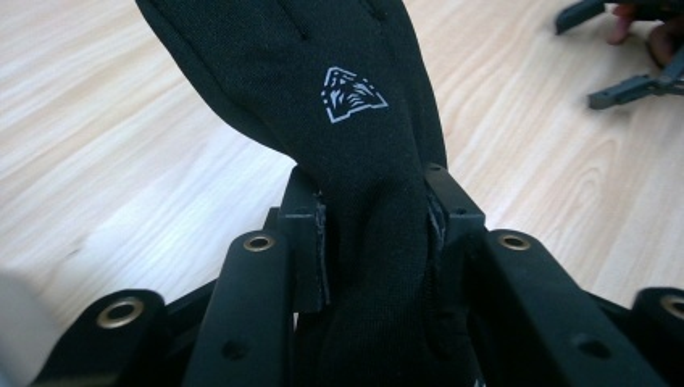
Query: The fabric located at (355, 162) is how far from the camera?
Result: 9 centimeters
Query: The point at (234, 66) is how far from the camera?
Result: 9 centimeters
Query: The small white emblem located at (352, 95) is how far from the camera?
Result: 9 centimeters
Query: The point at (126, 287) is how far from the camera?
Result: 21 centimeters
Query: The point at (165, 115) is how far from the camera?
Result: 25 centimeters
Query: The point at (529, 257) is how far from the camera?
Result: 7 centimeters
